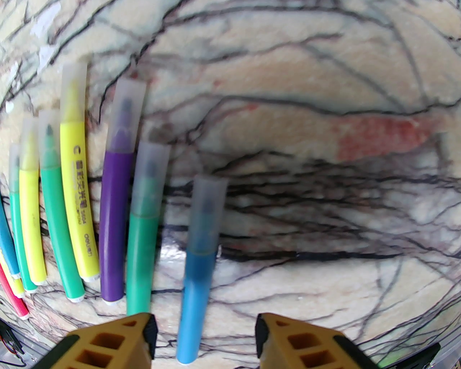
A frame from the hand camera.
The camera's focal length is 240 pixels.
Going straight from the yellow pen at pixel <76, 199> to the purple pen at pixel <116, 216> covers 28 mm.
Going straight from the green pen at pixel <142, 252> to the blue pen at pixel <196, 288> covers 34 mm.
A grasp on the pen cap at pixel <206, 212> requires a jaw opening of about 15 mm.
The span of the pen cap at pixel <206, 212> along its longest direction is 38 mm.
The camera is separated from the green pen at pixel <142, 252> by 119 mm.
